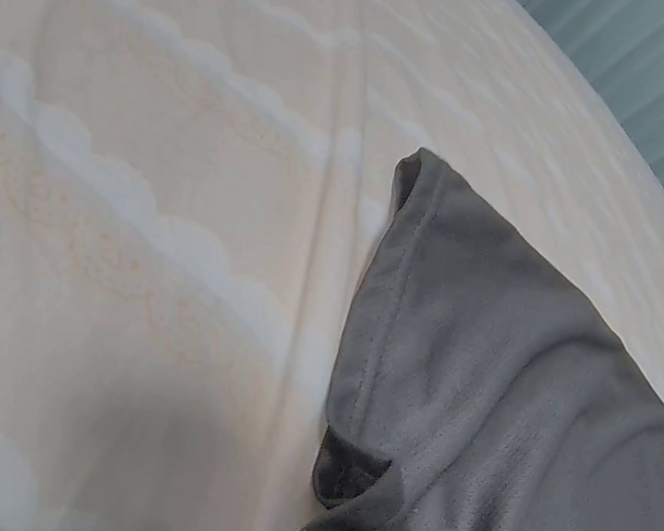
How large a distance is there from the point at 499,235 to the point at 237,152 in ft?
0.416

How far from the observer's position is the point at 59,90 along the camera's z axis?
0.115 m

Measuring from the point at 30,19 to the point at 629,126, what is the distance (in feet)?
5.487

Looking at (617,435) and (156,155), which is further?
(617,435)

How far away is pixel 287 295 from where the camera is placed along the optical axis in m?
0.123

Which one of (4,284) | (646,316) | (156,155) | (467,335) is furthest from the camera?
(646,316)

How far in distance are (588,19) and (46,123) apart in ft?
5.172

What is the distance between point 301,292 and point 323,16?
0.192 metres

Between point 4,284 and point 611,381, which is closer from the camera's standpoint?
point 4,284

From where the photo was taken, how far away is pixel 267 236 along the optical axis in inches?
5.14

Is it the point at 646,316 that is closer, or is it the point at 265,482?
the point at 265,482

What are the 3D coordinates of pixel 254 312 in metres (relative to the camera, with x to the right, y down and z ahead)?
(-0.022, 0.013, 0.115)

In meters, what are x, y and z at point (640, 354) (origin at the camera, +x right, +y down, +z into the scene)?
(0.263, 0.064, 0.289)

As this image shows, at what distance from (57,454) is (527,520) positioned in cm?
16.5

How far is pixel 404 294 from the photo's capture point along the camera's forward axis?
0.476ft

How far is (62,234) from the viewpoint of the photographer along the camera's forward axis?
95mm

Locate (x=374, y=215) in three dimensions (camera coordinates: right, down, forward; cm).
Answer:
(1.7, -2.0, 16.1)

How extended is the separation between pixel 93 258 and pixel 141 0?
0.141 m

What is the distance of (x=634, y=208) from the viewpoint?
521mm

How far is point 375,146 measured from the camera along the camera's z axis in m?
0.187

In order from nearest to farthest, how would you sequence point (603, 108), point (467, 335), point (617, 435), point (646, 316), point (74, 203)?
point (74, 203)
point (467, 335)
point (617, 435)
point (646, 316)
point (603, 108)

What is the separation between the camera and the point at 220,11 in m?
0.187

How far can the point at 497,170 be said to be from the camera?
0.837 ft
